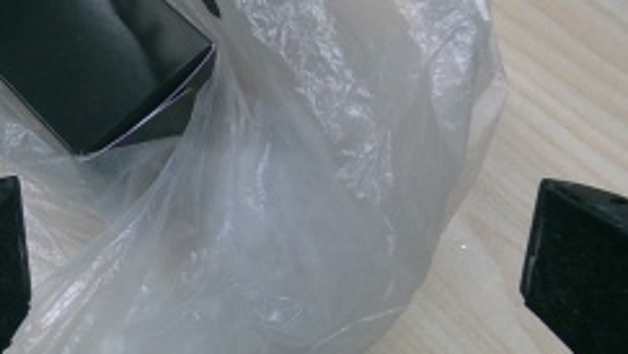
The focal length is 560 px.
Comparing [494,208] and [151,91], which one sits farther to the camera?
[494,208]

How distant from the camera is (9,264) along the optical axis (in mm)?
80

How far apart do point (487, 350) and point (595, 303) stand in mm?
110

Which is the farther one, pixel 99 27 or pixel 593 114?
pixel 593 114

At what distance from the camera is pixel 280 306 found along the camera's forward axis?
7.03 inches

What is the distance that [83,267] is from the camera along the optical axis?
0.18m

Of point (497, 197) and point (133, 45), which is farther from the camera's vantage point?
point (497, 197)

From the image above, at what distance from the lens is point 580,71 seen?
22.3cm

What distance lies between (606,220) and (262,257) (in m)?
0.12

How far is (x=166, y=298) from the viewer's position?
0.599 ft

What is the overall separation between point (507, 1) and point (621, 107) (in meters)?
0.06

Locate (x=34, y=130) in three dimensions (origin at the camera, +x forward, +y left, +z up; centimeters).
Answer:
(19.2, 10.2, 1.7)

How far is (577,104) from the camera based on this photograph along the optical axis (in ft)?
0.72

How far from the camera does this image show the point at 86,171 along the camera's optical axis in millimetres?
190

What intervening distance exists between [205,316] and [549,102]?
0.14m

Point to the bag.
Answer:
(301,246)

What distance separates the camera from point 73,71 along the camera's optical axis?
15.6 centimetres

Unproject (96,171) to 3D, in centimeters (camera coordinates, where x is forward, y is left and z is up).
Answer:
(19.0, 7.7, 0.2)
